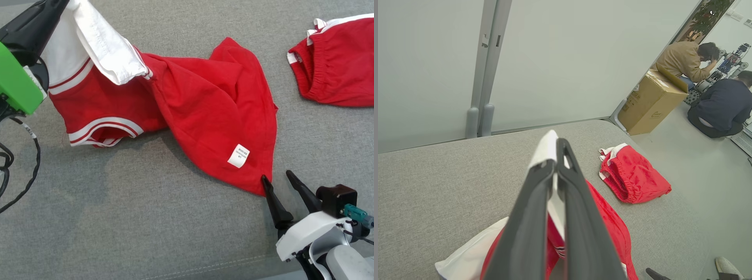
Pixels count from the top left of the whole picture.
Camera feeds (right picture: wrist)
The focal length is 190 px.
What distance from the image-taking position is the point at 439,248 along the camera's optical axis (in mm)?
238

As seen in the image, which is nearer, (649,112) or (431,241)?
(431,241)

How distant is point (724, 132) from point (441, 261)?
2594mm

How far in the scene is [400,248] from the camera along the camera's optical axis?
21.2cm

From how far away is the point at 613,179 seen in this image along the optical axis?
0.479 m

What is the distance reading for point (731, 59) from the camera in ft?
8.351

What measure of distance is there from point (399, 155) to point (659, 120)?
1.619 m

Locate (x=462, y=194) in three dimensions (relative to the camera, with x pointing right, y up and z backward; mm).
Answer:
(-171, -91, -305)

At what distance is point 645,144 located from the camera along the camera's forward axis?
4.907ft

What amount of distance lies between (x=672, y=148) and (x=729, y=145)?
1232mm

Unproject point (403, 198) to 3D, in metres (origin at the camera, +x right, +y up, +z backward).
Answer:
(-0.233, -0.085, -0.252)

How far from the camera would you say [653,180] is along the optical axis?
48.6 centimetres

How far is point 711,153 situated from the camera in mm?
1906

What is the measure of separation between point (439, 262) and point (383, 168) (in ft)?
0.554

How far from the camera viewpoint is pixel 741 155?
87.84 inches

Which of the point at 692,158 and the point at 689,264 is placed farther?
the point at 692,158

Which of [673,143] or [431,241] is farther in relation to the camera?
[673,143]

